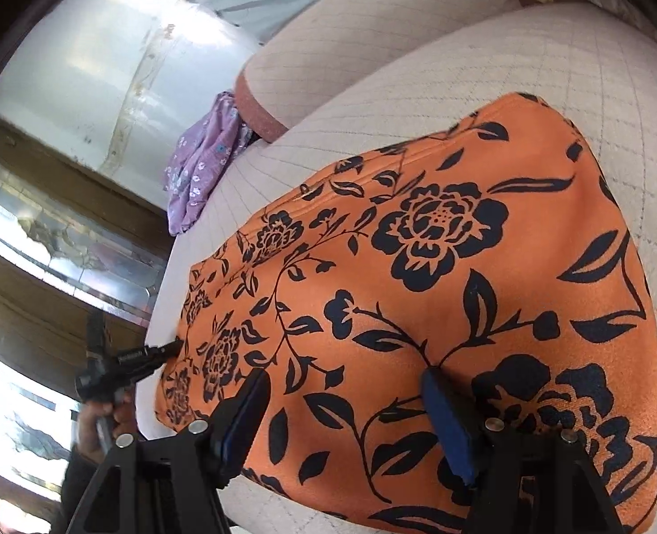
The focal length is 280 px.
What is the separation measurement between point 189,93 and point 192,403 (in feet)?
3.553

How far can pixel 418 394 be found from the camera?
0.103m

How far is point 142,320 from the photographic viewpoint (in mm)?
1080

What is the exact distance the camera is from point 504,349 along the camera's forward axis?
8.6cm

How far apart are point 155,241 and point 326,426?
144.6 centimetres

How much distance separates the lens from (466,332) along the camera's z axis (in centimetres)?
10.1

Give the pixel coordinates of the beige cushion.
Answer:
[606, 72]

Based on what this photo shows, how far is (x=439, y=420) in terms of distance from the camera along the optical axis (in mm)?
81

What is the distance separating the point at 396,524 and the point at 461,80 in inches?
15.21

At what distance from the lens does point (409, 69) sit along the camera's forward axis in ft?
1.137

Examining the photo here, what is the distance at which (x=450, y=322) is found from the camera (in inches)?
4.25

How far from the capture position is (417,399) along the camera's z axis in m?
0.102

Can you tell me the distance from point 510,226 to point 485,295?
0.127ft

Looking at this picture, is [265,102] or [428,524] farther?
[265,102]

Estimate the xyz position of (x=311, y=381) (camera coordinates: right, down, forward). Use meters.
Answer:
(-0.010, 0.063, 0.144)

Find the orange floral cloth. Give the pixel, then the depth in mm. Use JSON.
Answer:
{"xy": [450, 269], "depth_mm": 123}

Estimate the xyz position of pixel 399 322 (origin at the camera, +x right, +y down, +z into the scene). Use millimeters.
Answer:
(34, 26, 125)

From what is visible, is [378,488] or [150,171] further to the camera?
[150,171]

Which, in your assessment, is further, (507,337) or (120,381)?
(120,381)
